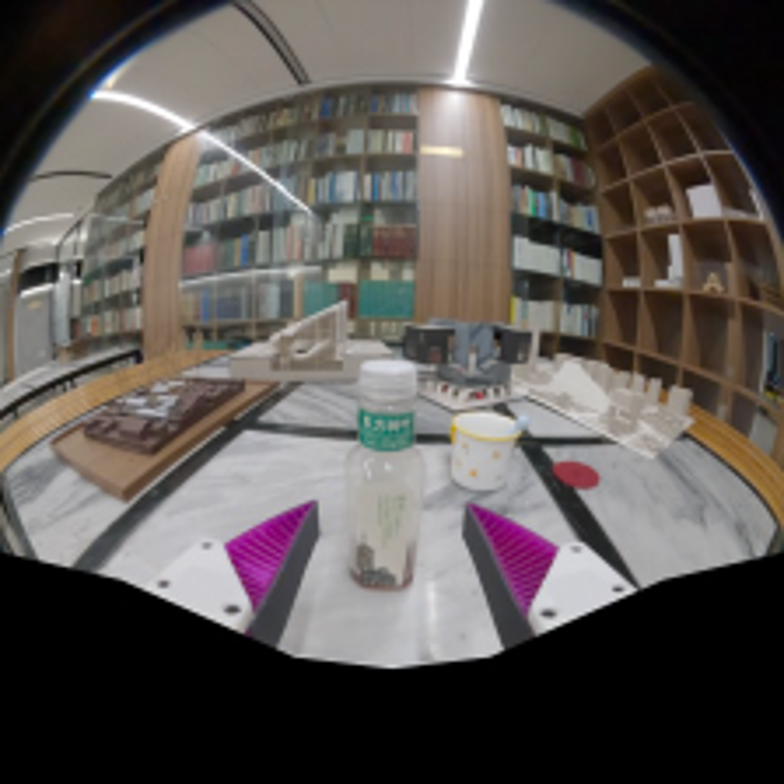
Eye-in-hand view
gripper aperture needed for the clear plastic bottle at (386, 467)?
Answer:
5.3 cm
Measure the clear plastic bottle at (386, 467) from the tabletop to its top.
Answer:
20.3 cm
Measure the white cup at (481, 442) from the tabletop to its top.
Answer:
9.1 cm
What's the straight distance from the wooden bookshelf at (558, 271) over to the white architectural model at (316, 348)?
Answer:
220.6 cm
